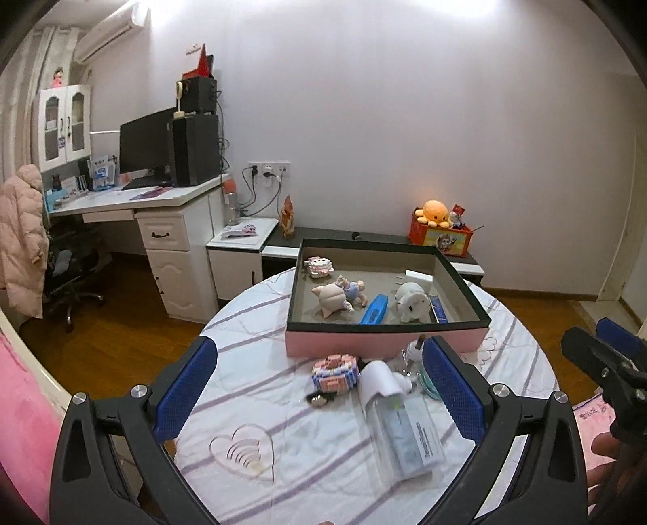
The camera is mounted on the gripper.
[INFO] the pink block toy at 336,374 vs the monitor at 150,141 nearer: pink block toy
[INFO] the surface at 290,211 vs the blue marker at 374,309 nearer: blue marker at 374,309
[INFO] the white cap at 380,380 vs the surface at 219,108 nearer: white cap at 380,380
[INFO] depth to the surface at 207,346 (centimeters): 10
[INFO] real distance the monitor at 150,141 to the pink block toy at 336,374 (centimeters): 160
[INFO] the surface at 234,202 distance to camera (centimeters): 133
